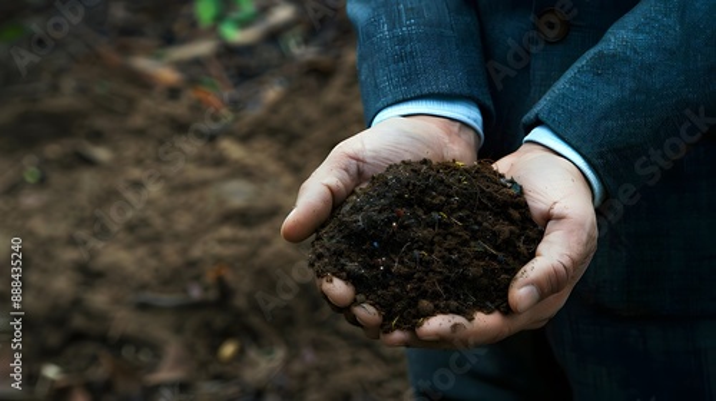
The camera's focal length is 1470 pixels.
The maximum extent of the handful of soil at pixel (428,241) is roughly 16 cm.
